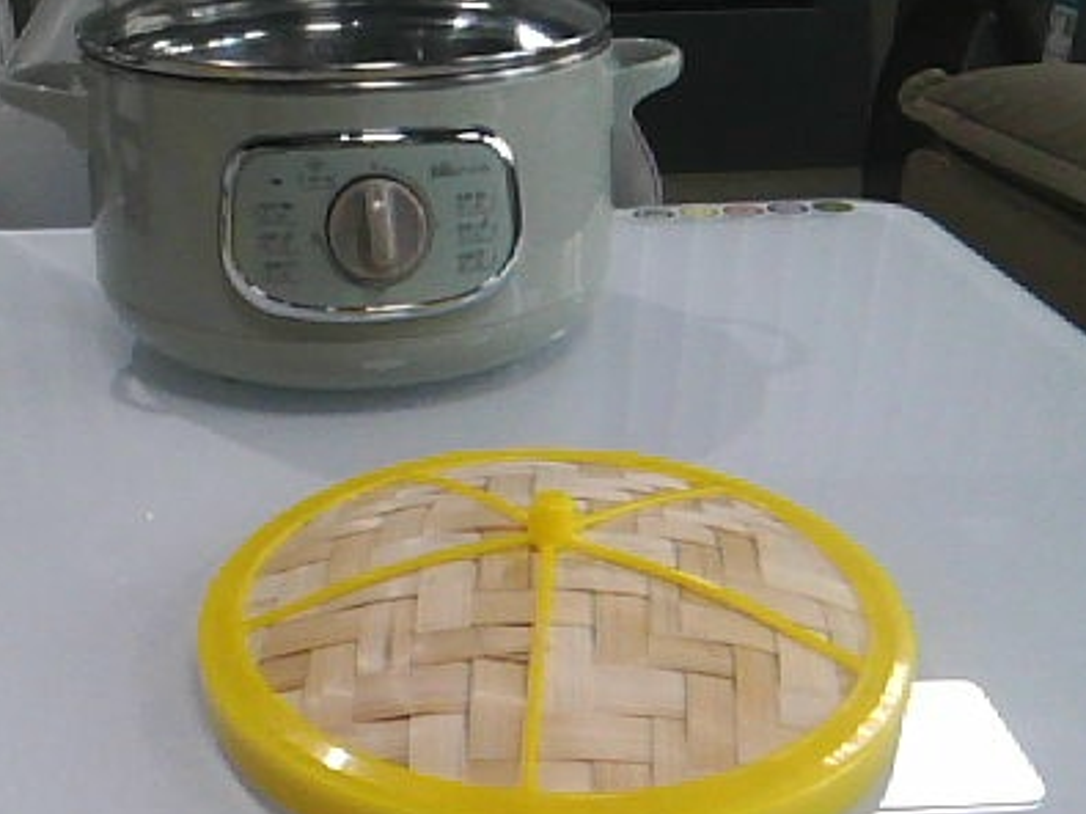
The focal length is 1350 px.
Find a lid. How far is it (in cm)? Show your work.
Location: (622, 661)
Edges: (203, 636), (905, 690)
Apparent span = √((905 - 203)² + (690 - 636)²) = 704 px
Real span ≈ 20.5 cm
Depth = focal length · real span / apparent span = 1350 · 20.5 / 704 = 39.3 cm
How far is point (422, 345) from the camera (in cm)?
57.4
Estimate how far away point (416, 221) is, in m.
0.539
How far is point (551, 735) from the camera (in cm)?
35.6
